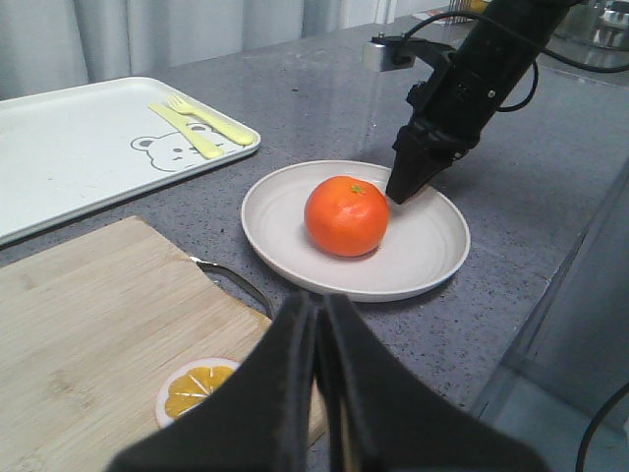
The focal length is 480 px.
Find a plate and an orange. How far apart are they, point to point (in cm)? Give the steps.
Plate: pixel (423, 250), depth ≈ 42.7 cm
Orange: pixel (346, 210), depth ≈ 38.5 cm
Gap across the image ≈ 7.9 cm
Depth gap = 42.7 − 38.5 = 4.2 cm
Straight-line distance = √(gap across the image² + depth gap²) = √(7.9² + 4.2²) = 8.9 cm
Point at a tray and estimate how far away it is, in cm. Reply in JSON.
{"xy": [85, 147], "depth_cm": 52.7}
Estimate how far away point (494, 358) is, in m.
0.340
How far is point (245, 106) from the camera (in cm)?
67.8
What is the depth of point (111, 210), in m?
0.443
